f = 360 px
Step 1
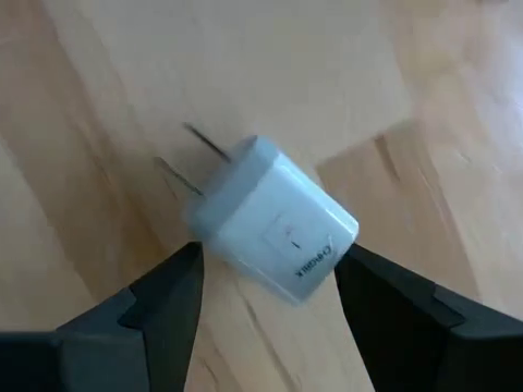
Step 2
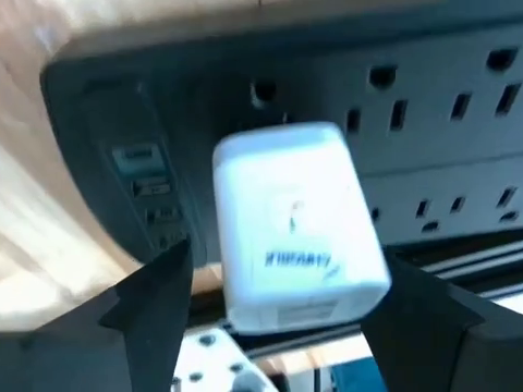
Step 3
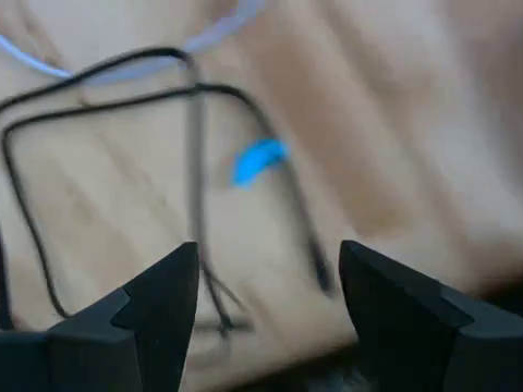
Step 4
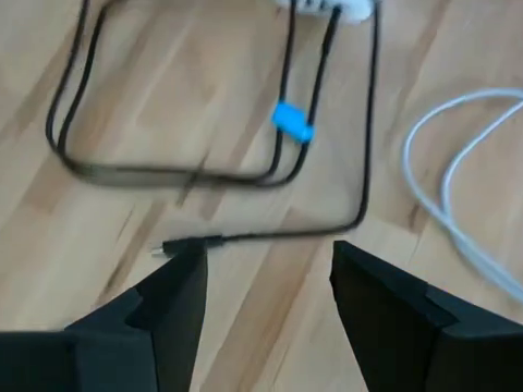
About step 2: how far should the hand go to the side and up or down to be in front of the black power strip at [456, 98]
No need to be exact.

0.05 m right and 0.05 m up, roughly.

